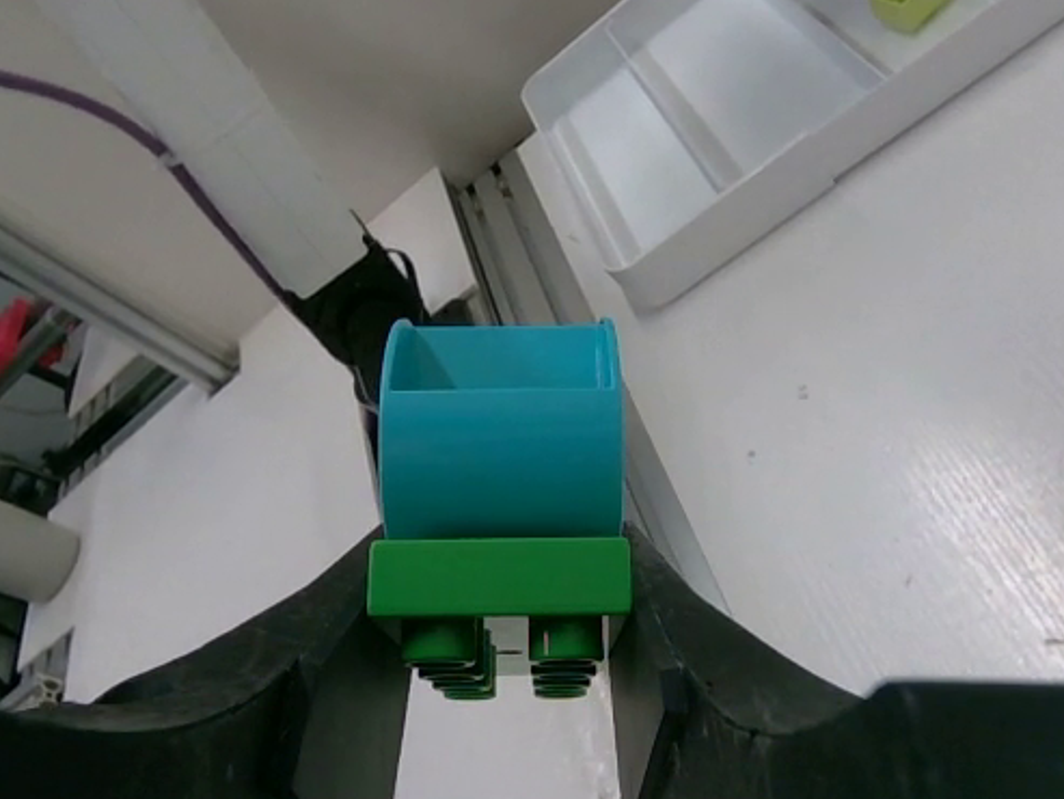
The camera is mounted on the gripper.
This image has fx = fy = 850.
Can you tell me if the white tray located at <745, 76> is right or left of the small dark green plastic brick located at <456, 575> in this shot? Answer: Right
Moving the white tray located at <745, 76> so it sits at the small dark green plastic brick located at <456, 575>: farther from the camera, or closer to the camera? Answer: Closer
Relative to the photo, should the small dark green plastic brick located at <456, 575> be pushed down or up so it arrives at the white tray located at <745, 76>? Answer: Up
